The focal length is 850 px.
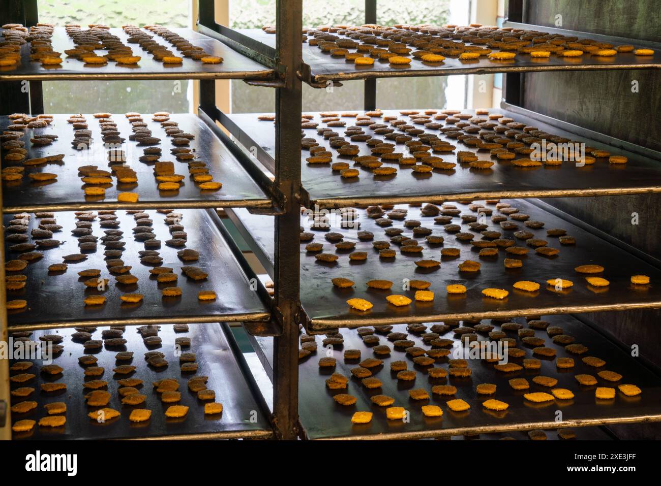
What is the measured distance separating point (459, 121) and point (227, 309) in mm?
1800

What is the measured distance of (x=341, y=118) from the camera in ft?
13.9

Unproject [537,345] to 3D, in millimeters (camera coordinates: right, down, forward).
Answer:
(836, 412, 3447)

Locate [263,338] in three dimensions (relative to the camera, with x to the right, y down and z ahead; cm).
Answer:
(-28, 40, 358)

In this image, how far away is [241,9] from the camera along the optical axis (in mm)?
5691

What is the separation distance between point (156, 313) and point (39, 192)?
0.52 metres

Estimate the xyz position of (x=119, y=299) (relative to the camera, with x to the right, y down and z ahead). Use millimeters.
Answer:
(-690, 185, 2799)

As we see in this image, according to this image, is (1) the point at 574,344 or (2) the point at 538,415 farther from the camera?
(1) the point at 574,344

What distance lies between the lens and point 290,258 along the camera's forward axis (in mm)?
2750

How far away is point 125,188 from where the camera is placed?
2.75 metres

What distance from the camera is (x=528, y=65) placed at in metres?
2.66

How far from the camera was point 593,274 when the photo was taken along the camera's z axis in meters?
3.10

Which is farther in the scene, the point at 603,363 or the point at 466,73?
the point at 603,363

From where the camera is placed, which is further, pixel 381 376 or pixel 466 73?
pixel 381 376

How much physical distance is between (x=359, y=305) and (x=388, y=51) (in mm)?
966

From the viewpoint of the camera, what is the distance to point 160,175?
290 centimetres

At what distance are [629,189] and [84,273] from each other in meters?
1.87

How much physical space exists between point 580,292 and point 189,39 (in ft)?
6.45

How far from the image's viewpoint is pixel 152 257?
3.23 m
